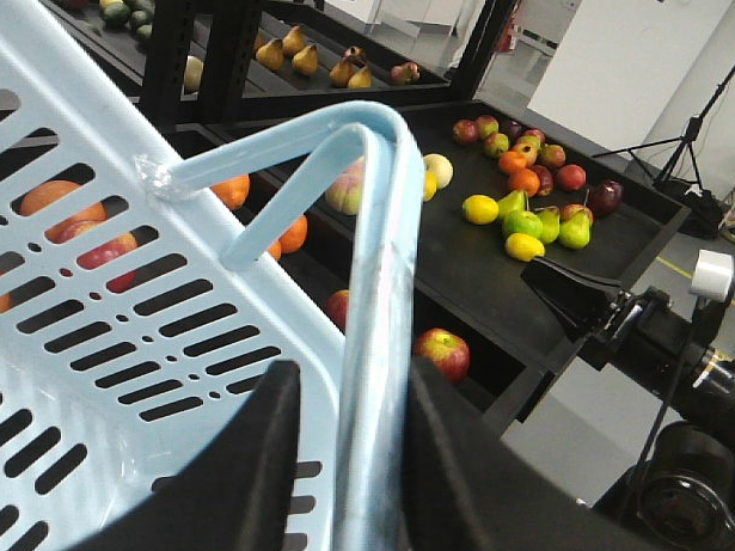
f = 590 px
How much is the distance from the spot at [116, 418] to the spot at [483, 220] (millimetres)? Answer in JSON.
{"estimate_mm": 1018}

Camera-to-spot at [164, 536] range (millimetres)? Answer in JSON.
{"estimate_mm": 63}

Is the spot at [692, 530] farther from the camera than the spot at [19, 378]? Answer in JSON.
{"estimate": true}

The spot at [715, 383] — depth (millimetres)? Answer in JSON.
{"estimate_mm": 441}

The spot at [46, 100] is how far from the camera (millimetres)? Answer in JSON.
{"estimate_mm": 200}

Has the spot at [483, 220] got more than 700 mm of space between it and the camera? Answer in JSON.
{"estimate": true}

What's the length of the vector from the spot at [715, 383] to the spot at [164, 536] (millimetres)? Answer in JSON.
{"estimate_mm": 469}

